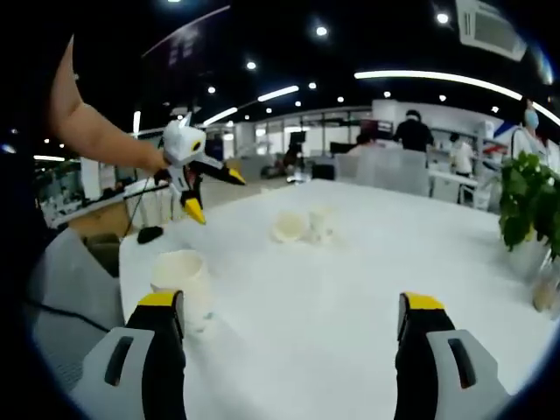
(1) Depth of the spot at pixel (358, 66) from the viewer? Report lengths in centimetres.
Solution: Its depth is about 276 centimetres.
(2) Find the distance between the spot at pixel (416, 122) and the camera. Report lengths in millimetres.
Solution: Estimated at 1655 millimetres.
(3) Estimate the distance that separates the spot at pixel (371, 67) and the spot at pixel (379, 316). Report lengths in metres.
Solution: Best guess: 4.36 metres.
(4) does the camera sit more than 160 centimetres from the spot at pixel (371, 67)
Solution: yep
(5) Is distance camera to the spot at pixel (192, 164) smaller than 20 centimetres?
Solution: nope
